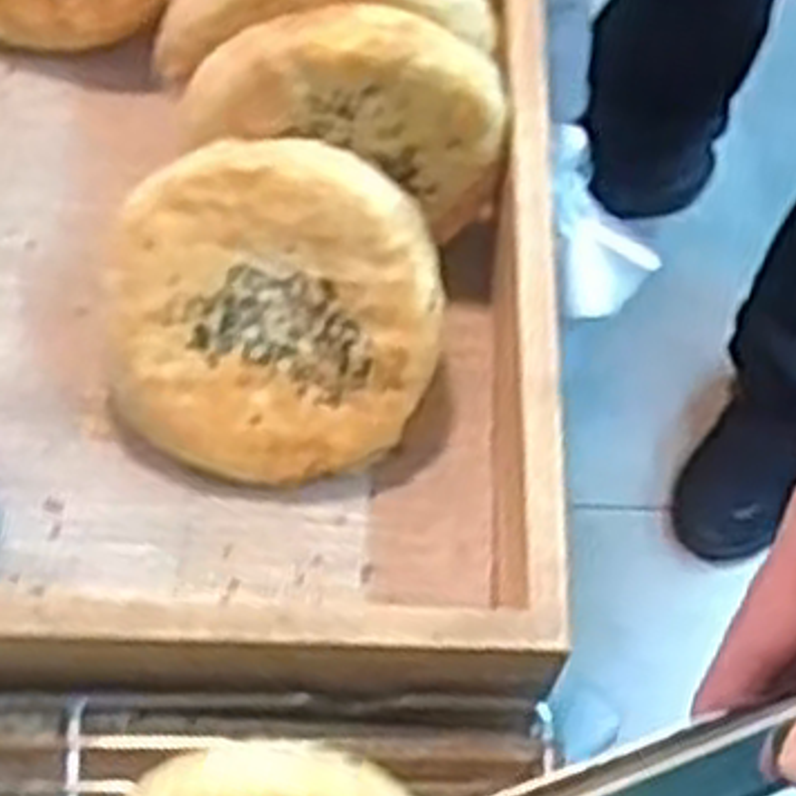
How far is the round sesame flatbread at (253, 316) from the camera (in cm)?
56.8
